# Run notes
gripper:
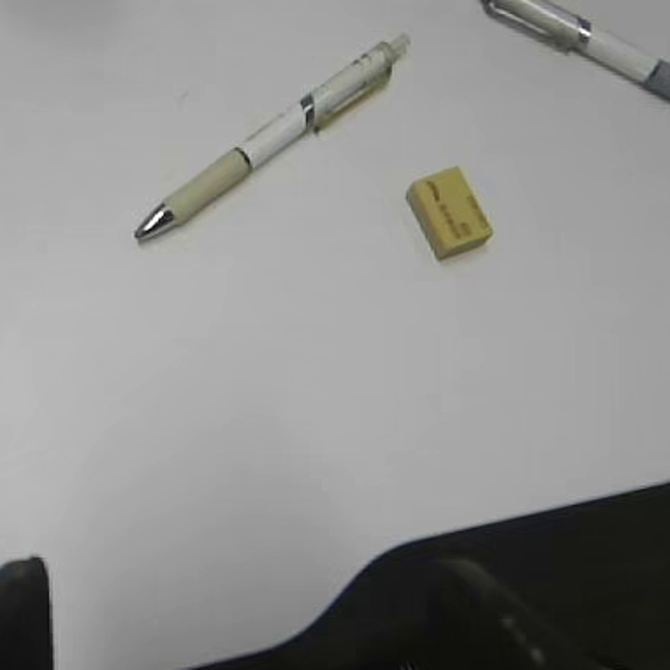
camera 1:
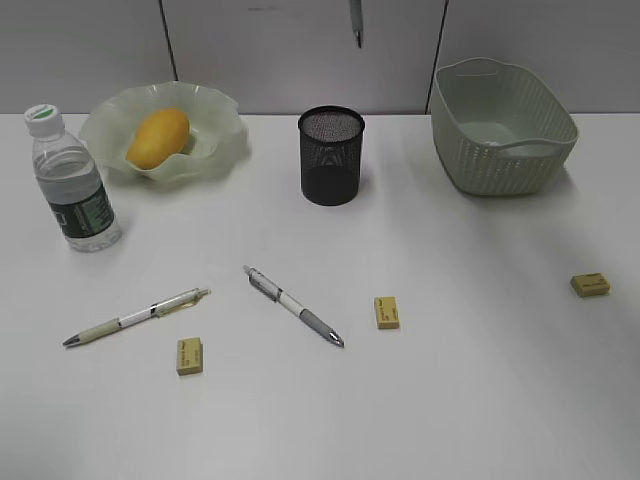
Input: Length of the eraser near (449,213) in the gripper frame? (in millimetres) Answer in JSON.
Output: {"estimate_mm": 34}
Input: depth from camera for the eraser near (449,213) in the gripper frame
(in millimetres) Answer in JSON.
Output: {"estimate_mm": 341}
